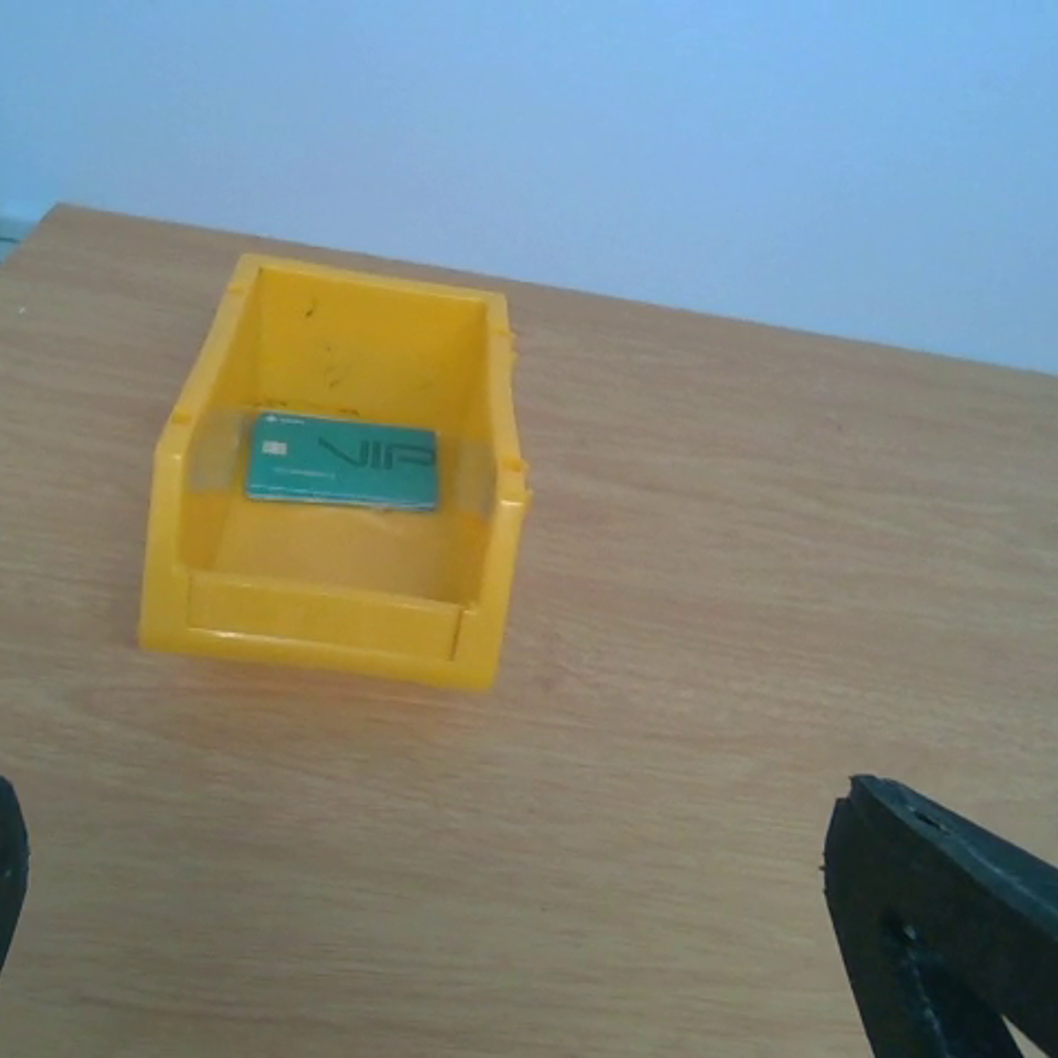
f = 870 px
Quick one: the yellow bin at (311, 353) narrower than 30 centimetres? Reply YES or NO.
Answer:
YES
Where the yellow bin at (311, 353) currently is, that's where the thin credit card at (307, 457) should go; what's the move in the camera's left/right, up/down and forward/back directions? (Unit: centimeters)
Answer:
Right 0.1 centimetres, up 4.8 centimetres, forward 0.5 centimetres
